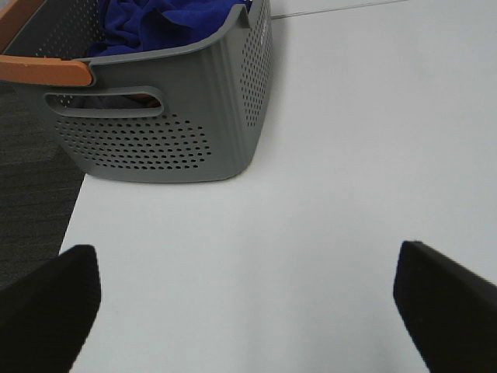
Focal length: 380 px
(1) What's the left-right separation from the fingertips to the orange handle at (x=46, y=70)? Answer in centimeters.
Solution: left: 16.9
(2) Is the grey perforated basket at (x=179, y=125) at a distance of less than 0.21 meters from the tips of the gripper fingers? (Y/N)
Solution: N
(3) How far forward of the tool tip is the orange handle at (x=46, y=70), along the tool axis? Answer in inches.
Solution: 9.6
